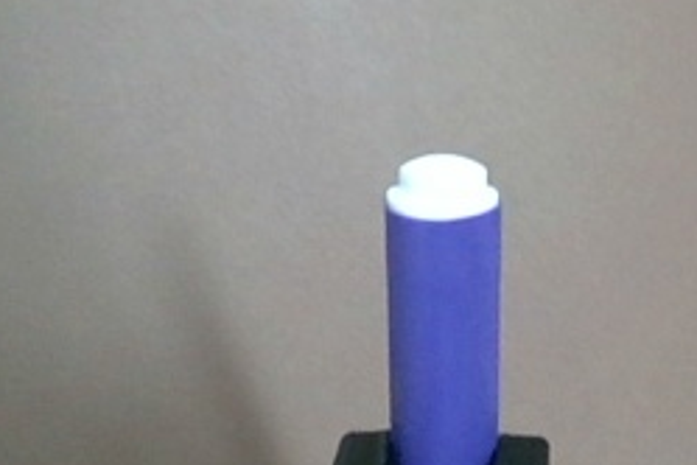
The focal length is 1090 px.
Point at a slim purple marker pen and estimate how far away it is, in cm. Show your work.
Pixel: (440, 200)
Endpoints: (396, 453), (494, 453)
Size in pixels = 494 - 396 = 98 px
True size: about 1.4 cm
Distance = focal length * true size / size in pixels = 1090 * 1.4 / 98 = 15.6 cm
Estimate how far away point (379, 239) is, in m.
0.351
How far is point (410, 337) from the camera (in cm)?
14.6
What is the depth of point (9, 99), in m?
0.328
